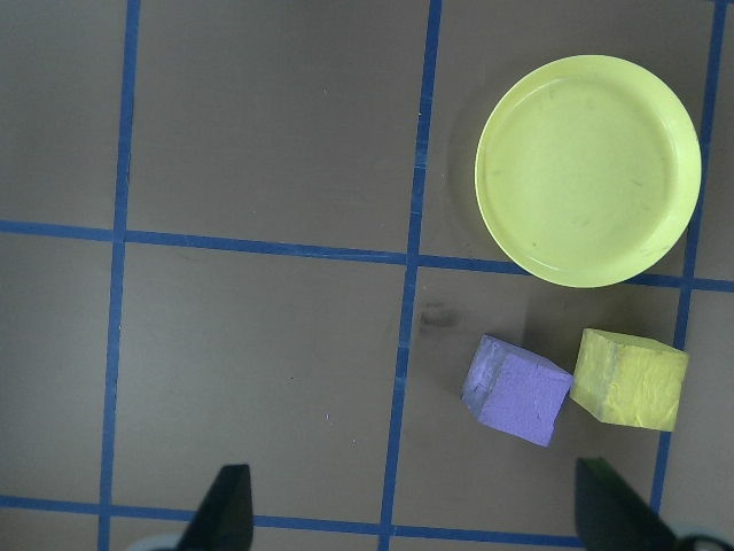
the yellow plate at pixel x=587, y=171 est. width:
0.183 metres
